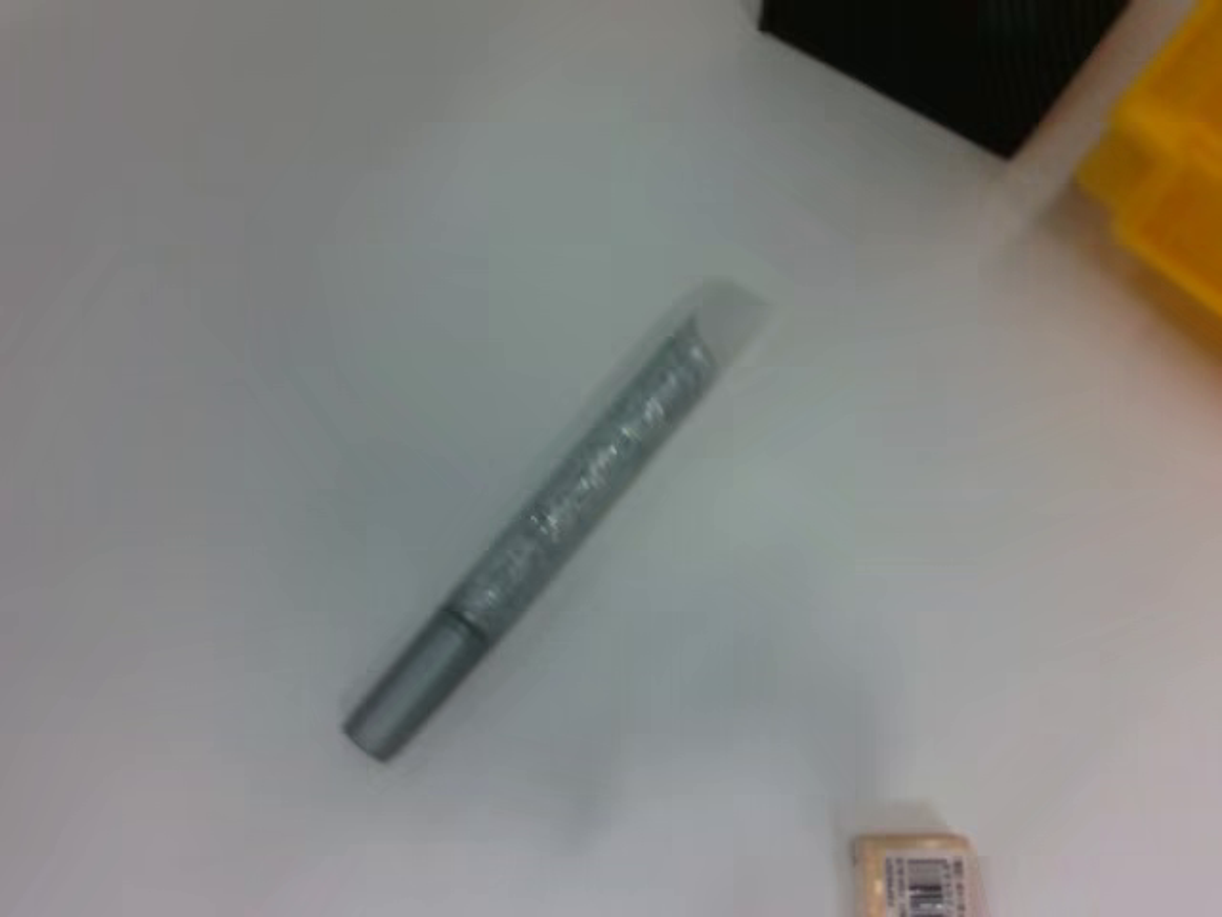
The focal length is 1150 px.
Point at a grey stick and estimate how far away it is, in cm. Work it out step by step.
Pixel: (556, 518)
Endpoints: (360, 746), (739, 287)
Span in pixels = √((739 - 360)² + (746 - 287)²) = 595 px
Actual span ≈ 13.2 cm
Distance = focal length × actual span / span in pixels = 1150 × 13.2 / 595 = 25.5 cm
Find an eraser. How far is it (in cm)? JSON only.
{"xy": [917, 885], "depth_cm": 23.1}
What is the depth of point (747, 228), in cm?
27.5
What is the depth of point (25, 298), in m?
0.268
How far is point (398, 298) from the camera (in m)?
0.269
